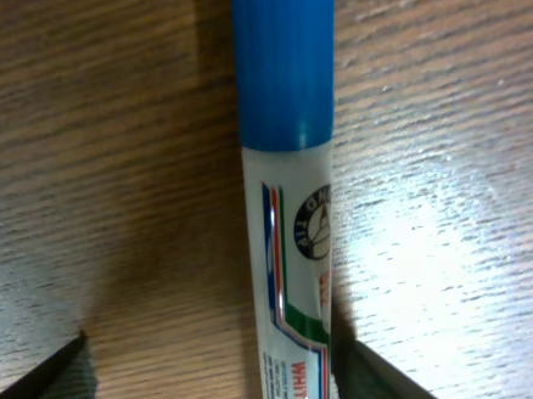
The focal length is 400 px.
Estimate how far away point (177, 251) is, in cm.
8.4
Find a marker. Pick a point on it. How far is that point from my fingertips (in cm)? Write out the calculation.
Where the fingertips would meet: pixel (217, 357), depth ≈ 9.5 cm
Marker: pixel (282, 23), depth ≈ 5.4 cm
Ahead = object depth - fingertip depth = 5.4 - 9.5 = -4.1 cm
Right of the fingertips ≈ 0.9 cm
Down from the fingertips ≈ -6.1 cm
Straight-line distance = √(ahead² + right² + down²) = √((-4.1)² + 0.9² + (-6.1)²) = 7.4 cm
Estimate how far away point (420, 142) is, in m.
0.074
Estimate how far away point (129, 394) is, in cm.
10.2
